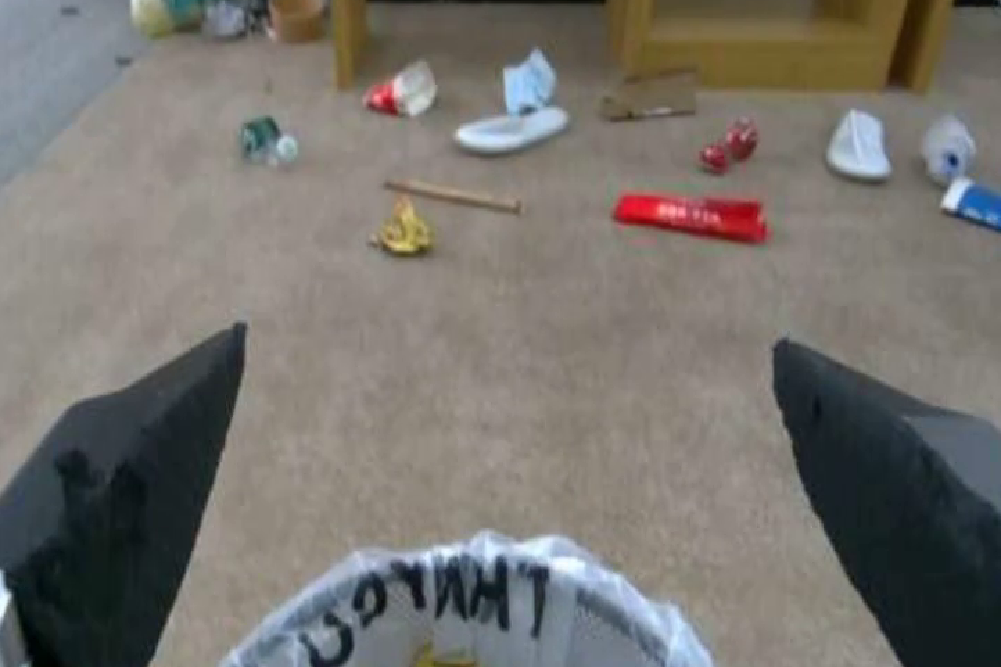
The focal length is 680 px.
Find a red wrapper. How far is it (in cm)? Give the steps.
Pixel: (709, 218)
Edge pixels: (617, 205), (765, 223)
Span in pixels = √((765 − 617)² + (223 − 205)²) = 149 px
Physical span ≈ 22.7 cm
Distance = focal length × physical span ÷ span in pixels = 680 × 22.7 ÷ 149 = 103.6 cm
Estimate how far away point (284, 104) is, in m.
1.474
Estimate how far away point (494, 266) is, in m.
1.011
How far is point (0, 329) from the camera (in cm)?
91.4
